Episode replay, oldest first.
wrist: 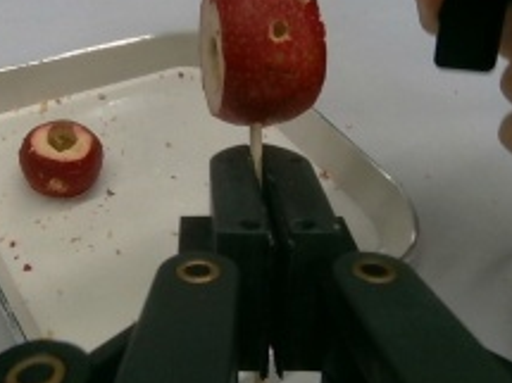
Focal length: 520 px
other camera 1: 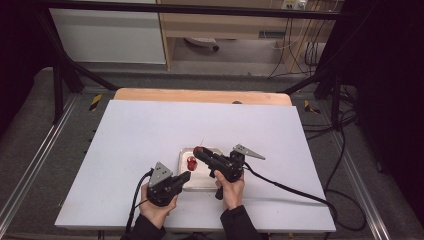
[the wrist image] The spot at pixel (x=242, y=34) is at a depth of 3.3 inches.
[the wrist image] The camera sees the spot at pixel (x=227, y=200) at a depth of 3.4 inches.
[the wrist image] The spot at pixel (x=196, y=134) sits 8.9 inches from the camera.
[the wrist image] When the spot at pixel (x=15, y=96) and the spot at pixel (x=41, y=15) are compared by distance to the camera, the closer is the spot at pixel (x=15, y=96).
